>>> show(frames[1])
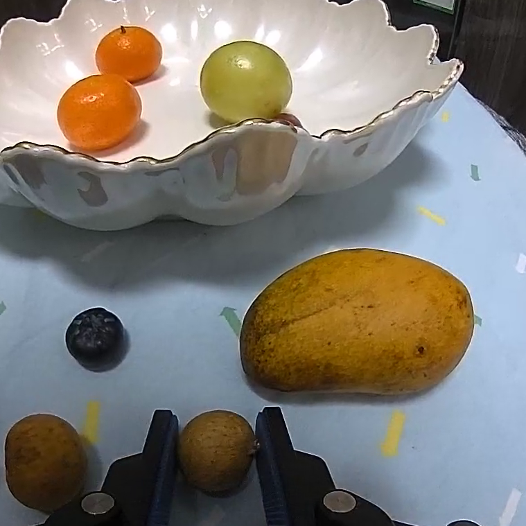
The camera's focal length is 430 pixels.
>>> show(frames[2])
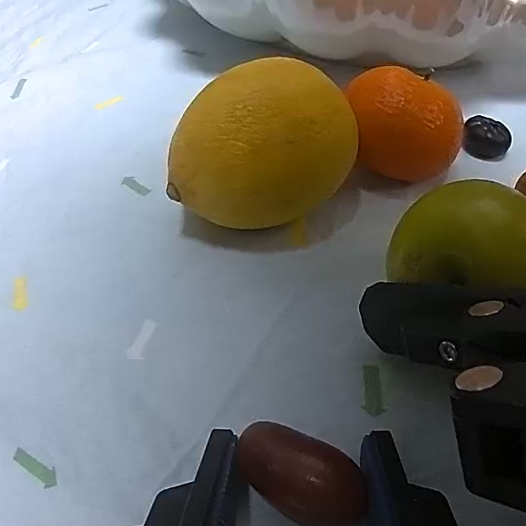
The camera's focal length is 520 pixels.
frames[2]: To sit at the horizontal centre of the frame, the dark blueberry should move left.
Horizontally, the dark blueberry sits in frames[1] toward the left.
